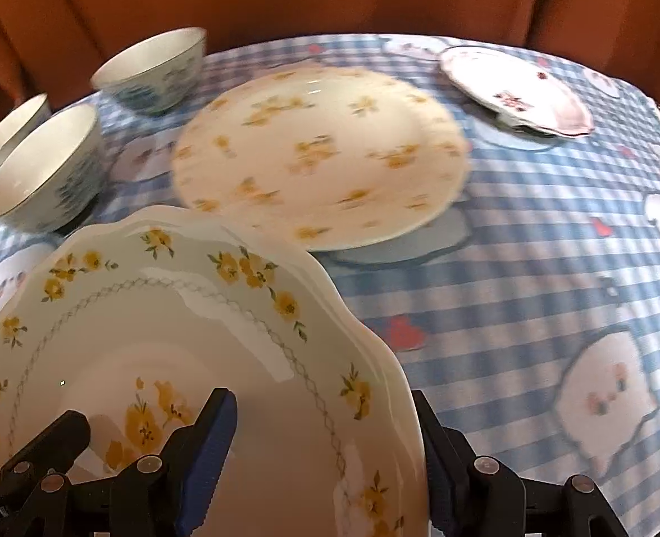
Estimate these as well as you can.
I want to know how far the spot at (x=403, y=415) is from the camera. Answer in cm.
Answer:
8.6 centimeters
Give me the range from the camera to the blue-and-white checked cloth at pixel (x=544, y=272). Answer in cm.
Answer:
20.5 centimeters
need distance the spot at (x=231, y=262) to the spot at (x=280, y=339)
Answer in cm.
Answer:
3.3 centimeters
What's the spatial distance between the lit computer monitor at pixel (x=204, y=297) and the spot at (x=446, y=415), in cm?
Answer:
lit computer monitor not visible
